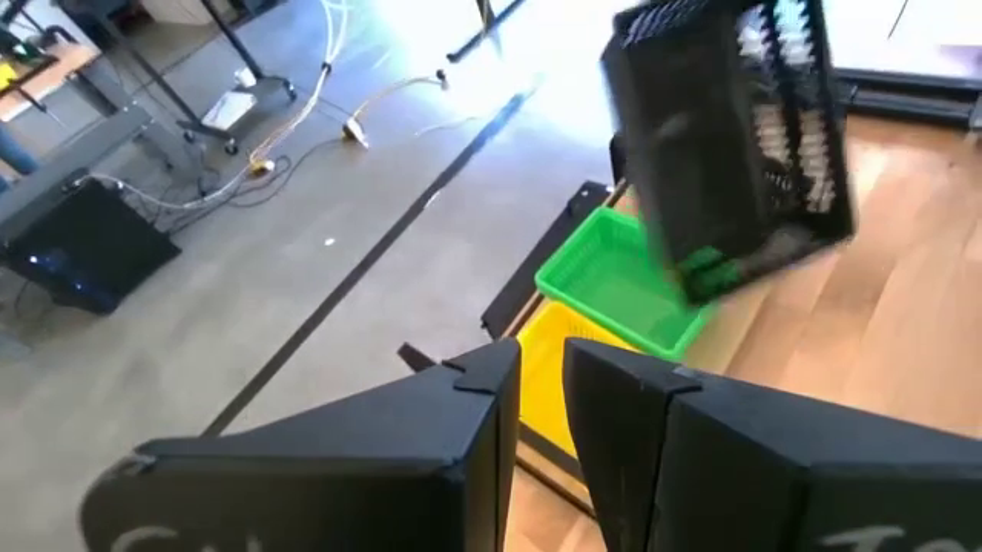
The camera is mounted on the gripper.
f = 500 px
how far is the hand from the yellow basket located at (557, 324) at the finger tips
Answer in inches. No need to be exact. 15 inches
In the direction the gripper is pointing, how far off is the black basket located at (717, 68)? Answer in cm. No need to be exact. 22 centimeters
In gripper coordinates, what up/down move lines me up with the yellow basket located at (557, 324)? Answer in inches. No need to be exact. down 6 inches
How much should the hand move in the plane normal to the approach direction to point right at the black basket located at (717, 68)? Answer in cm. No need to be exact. right 12 centimeters / up 7 centimeters
